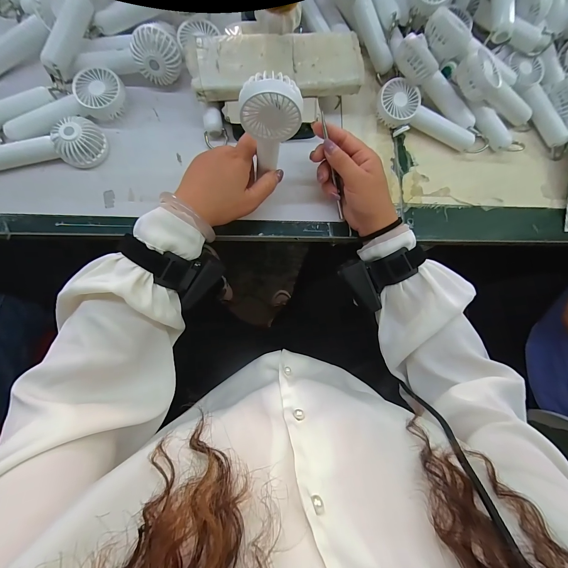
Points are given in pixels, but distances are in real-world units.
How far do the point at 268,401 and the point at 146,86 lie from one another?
434 mm

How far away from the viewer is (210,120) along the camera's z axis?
0.354 meters

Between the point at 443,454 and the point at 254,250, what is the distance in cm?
96.2

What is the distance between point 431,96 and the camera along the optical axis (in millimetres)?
381

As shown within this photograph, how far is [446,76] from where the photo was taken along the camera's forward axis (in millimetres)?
365

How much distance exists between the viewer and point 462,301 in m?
0.303

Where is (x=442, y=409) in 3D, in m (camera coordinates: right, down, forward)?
(0.161, 0.127, 0.277)

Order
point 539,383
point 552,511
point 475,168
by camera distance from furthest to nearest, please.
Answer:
point 539,383, point 475,168, point 552,511

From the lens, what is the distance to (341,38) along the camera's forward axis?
347 millimetres

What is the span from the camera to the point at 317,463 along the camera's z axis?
7.98 inches

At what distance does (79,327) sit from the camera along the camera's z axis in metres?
0.245

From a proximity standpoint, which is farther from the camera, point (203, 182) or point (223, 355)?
point (223, 355)

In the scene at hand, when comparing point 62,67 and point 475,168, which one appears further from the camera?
point 475,168

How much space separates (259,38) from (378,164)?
0.219 m

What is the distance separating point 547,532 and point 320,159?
357 millimetres

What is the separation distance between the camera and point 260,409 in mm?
242

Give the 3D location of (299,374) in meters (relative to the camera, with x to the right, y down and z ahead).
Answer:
(0.018, 0.106, 0.320)

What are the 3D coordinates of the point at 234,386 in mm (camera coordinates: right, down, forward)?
(-59, 123, 326)

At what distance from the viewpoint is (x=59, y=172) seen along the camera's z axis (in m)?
0.349

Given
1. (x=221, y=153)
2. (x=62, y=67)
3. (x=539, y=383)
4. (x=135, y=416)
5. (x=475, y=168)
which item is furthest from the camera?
(x=539, y=383)

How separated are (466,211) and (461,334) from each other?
7.36 inches

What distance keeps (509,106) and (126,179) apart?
535 millimetres

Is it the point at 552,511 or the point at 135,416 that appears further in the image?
the point at 135,416
